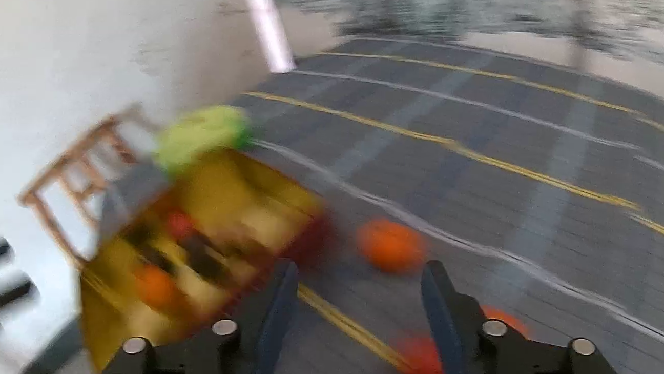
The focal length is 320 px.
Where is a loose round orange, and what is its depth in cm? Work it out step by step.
Position in the image: (391, 245)
Edges: (380, 270), (399, 222)
Size in pixels = sqrt((399 - 380)**2 + (270 - 222)**2) = 52 px
True size ~ 3.7 cm
Depth = focal length * true size / size in pixels = 320 * 3.7 / 52 = 22.8 cm
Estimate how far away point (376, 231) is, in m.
0.232
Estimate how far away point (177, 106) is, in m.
0.960
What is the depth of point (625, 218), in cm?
20.7
